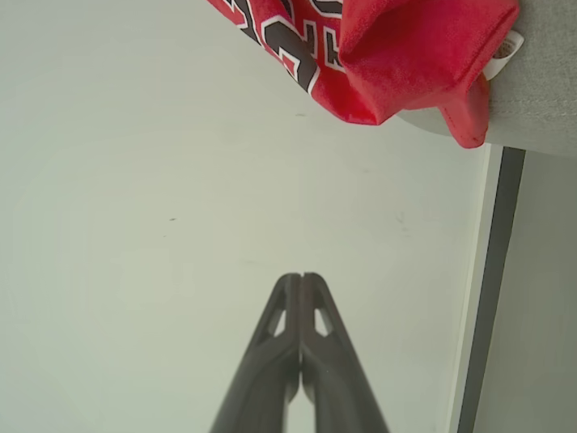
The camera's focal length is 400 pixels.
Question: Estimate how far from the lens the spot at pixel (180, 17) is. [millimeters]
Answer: 574 mm or so.

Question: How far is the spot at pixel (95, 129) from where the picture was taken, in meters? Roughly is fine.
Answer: 0.61 m from the camera.

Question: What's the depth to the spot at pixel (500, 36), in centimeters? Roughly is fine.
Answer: Maybe 18 cm.

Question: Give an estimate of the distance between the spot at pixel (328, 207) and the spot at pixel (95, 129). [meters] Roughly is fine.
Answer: Close to 0.37 m.

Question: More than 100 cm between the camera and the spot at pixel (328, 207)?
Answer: no

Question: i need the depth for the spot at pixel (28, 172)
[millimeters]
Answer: 622 mm or so.

